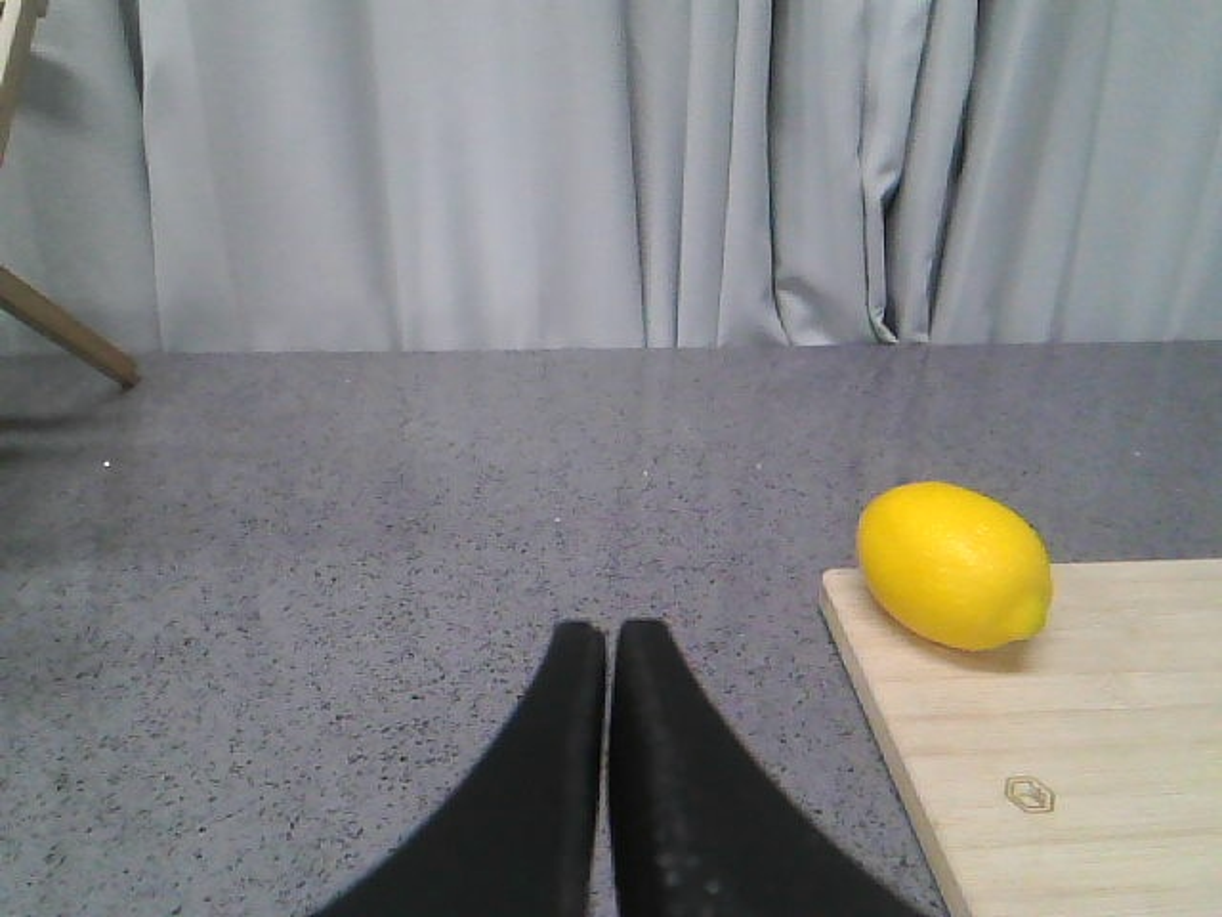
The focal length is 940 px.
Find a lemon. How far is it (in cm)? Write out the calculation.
Pixel: (953, 564)
Endpoints: (955, 486), (955, 648)
Size in pixels = 648 - 486 = 162 px
Real size ≈ 6.9 cm
Depth = focal length * real size / size in pixels = 940 * 6.9 / 162 = 40.0 cm
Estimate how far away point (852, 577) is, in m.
0.460
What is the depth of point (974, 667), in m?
0.404
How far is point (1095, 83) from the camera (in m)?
0.723
